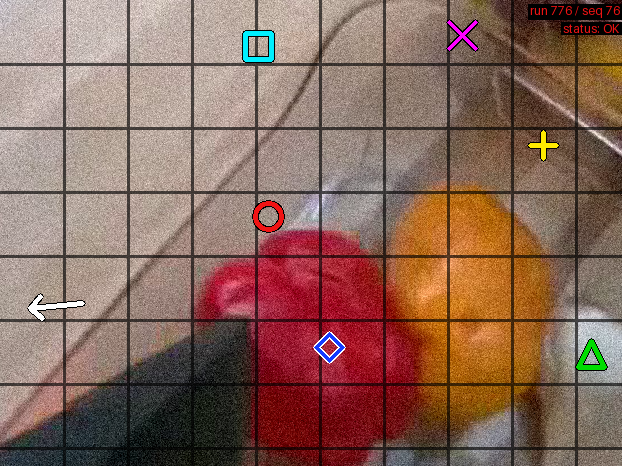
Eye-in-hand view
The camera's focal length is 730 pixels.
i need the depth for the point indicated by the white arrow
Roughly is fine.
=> 12 inches.
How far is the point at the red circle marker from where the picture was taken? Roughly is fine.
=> 13 inches.
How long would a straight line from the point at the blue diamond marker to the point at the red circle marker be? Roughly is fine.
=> 4 inches.
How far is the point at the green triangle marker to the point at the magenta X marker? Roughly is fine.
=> 7 inches.
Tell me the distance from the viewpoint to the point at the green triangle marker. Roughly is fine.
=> 10 inches.
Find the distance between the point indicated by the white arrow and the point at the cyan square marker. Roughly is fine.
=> 6 inches.
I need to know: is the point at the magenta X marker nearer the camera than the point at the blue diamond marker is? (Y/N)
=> N.
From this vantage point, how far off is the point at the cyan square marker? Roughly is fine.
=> 14 inches.
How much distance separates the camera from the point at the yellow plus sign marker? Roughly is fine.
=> 13 inches.
